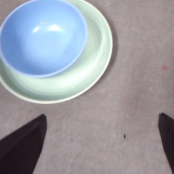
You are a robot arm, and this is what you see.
[request] Looking at the image, is the bowl located at (41, 35) situated on the gripper's left or right?
[reply] Left, that's it.
[request] how far is the plate located at (94, 61) off the gripper centerline, left or right, in metres?
[reply] 0.015 m to the left, more or less.
[request] How far should I advance the hand so its fingertips are level with the plate located at (94, 61), in metres?
[reply] The plate located at (94, 61): 0.231 m.
[request] Is the bowl located at (41, 35) still farther away than 0.57 m along the line the tool tip is pointing?
[reply] No.
